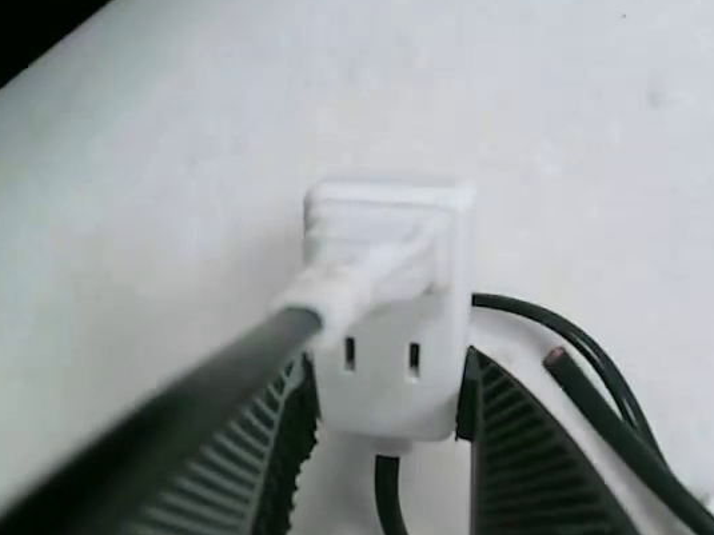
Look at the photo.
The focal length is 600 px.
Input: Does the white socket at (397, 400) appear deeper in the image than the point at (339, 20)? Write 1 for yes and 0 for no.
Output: 0
